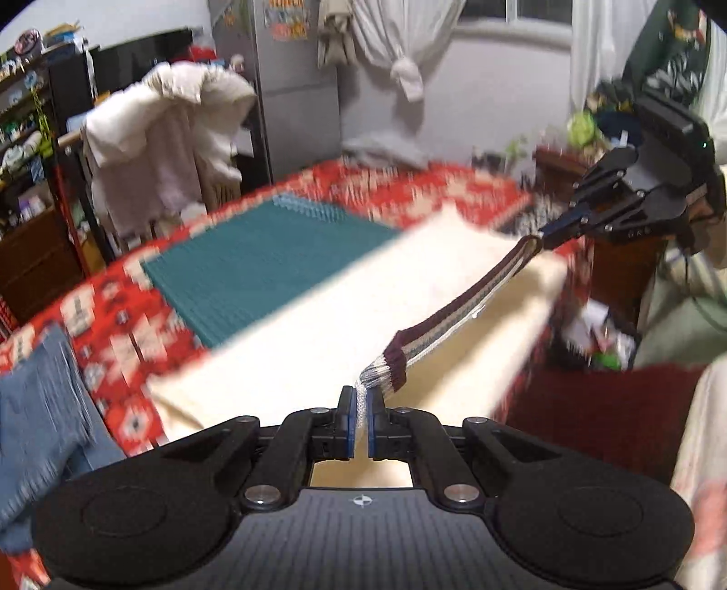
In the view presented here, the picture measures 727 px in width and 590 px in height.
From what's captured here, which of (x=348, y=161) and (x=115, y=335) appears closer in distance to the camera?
(x=115, y=335)

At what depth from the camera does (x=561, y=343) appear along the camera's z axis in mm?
650

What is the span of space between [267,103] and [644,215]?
67.23 inches

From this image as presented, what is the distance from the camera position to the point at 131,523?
4.1cm

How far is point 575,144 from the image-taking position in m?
0.803

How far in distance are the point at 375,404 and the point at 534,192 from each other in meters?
0.628

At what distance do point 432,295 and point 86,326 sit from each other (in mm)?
443

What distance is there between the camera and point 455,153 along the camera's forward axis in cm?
150.6

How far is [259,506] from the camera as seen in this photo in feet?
0.179

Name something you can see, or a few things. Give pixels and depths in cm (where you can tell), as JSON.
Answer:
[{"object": "bench", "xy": [113, 290], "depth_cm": 39.8}, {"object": "striped collar band", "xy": [463, 304]}]

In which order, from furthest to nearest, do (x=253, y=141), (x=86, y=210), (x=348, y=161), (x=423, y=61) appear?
(x=253, y=141) > (x=423, y=61) > (x=86, y=210) > (x=348, y=161)

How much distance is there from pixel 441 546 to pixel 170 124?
102.3 centimetres

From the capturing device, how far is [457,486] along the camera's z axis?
0.061 metres

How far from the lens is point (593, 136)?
0.760 m

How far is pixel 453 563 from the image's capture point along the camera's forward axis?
0.041m

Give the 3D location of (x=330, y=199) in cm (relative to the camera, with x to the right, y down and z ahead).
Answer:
(-5.8, -20.3, 56.2)

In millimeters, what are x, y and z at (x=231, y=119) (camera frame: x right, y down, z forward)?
(-414, -622, 875)

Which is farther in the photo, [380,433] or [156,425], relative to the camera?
[156,425]
